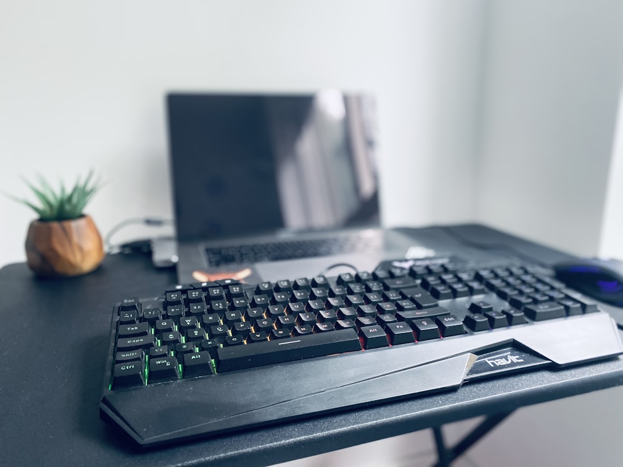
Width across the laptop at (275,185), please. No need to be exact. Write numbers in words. Forty centimetres
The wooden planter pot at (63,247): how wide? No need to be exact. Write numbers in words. Ten centimetres
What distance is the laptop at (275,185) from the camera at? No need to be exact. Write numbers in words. Ninety-five centimetres
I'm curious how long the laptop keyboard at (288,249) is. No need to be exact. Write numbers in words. Twenty-six centimetres
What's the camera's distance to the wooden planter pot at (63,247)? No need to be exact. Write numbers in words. Seventy-eight centimetres
